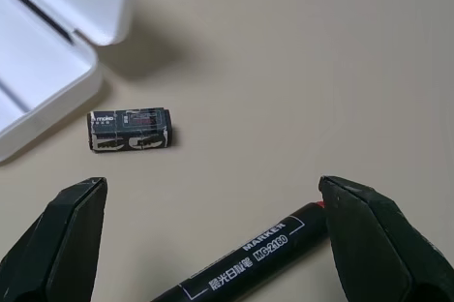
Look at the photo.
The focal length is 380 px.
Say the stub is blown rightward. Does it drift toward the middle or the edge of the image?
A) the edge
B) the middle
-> B)
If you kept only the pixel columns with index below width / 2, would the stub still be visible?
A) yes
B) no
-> A)
